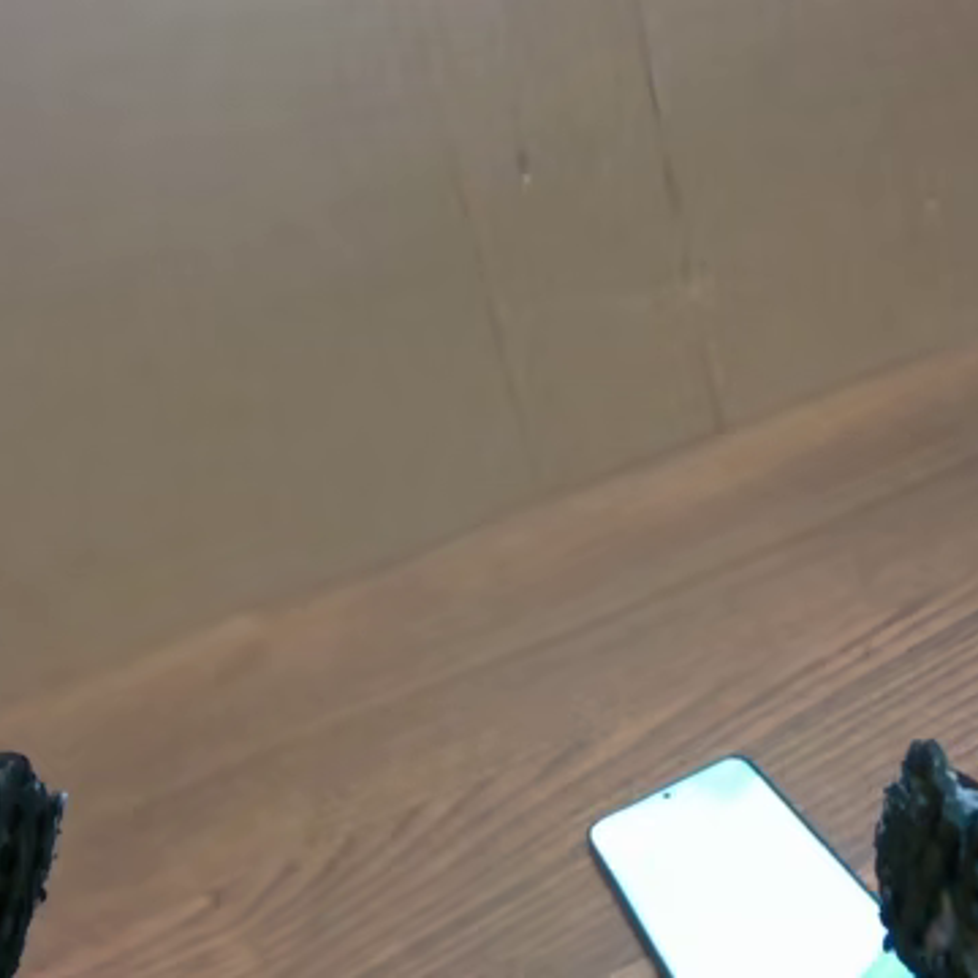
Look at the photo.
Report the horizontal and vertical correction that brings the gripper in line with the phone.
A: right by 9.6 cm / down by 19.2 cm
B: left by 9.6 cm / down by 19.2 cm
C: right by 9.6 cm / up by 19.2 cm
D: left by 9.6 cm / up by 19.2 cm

A

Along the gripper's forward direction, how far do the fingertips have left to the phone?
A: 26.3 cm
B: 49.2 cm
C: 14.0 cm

C

